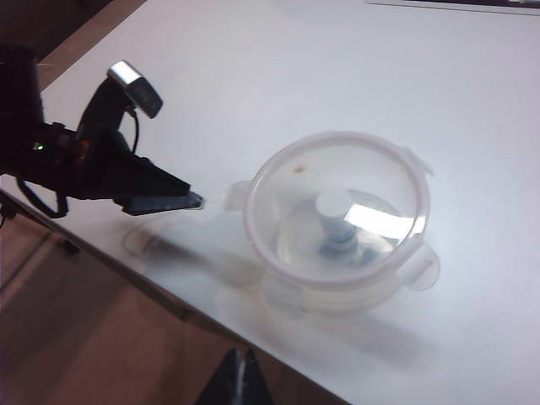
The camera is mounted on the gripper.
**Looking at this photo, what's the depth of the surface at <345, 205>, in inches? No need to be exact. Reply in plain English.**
The depth of the surface at <345, 205> is 13 inches.

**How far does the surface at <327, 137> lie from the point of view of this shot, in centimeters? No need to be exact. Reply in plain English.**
The surface at <327, 137> has a depth from the camera of 37 centimeters.

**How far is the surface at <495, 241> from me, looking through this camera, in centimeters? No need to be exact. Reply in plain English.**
In this image, the depth of the surface at <495, 241> is roughly 36 centimeters.

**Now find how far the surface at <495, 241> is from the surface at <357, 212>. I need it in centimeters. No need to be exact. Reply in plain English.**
The surface at <495, 241> lies at a distance from the surface at <357, 212> of about 13 centimeters.

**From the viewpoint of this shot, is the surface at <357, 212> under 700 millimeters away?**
Yes.

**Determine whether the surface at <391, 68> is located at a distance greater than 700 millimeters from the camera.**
No.

